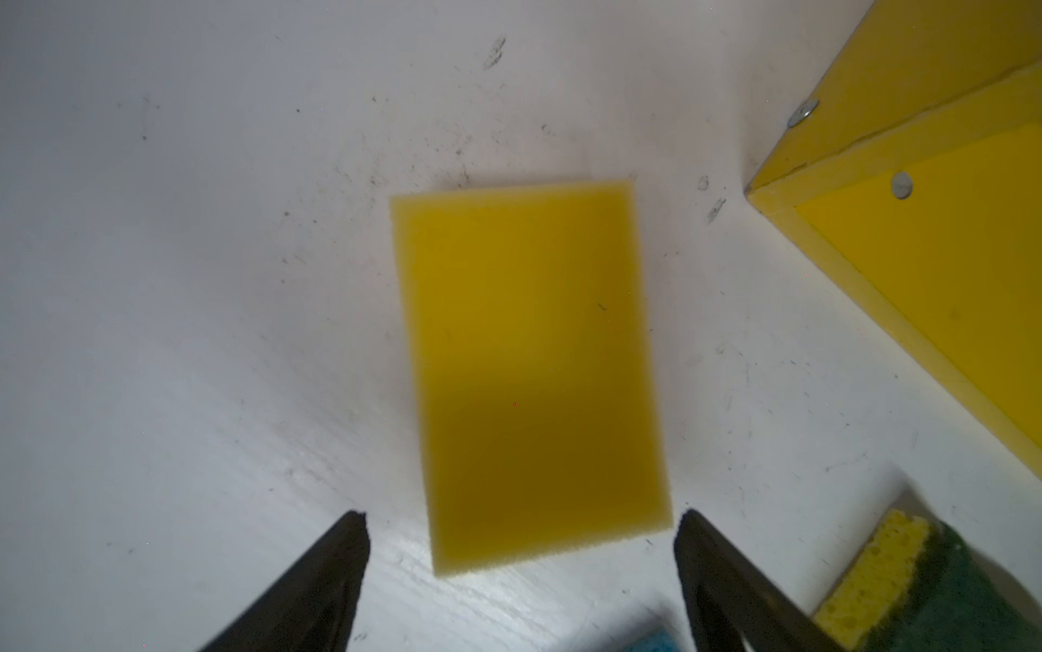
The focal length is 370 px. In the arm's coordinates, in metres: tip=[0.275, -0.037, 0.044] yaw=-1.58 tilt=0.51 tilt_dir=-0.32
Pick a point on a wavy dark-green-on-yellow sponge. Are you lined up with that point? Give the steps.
Wavy dark-green-on-yellow sponge: at (913, 599)
Spot straight below the gripper: (502, 470)
Error right in the picture ≈ 0.144 m
Error up in the picture ≈ -0.044 m
Picture right, in the arm's axes = (cos(yaw), sin(yaw)) = (cos(-1.58), sin(-1.58)) = (-0.009, -1.000)
Picture up, in the arm's axes = (-sin(yaw), cos(yaw)) = (1.000, -0.009)
Move = error right × picture right + error up × picture up = 0.144 × (-0.009, -1.000) + (-0.044) × (1.000, -0.009) = (-0.045, -0.144) m
Target = tip + move = (0.275, -0.037) + (-0.045, -0.144) = (0.230, -0.181) m
Length of the move = √((-0.045)² + (-0.144)²) = 0.151 m
Lined up (within 0.02 m)? 0.151 ≥ 0.02, so no
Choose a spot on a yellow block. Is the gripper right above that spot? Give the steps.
Yellow block: at (928, 91)
Spot straight below the gripper: (502, 470)
Error right in the picture ≈ 0.098 m
Error up in the picture ≈ 0.102 m
Picture right, in the arm's axes = (cos(yaw), sin(yaw)) = (cos(-1.58), sin(-1.58)) = (-0.009, -1.000)
Picture up, in the arm's axes = (-sin(yaw), cos(yaw)) = (1.000, -0.009)
Move = error right × picture right + error up × picture up = 0.098 × (-0.009, -1.000) + 0.102 × (1.000, -0.009) = (0.101, -0.099) m
Target = tip + move = (0.275, -0.037) + (0.101, -0.099) = (0.376, -0.136) m
Length of the move = √(0.101² + (-0.099)²) = 0.141 m
Lined up (within 0.02 m)? 0.141 ≥ 0.02, so no
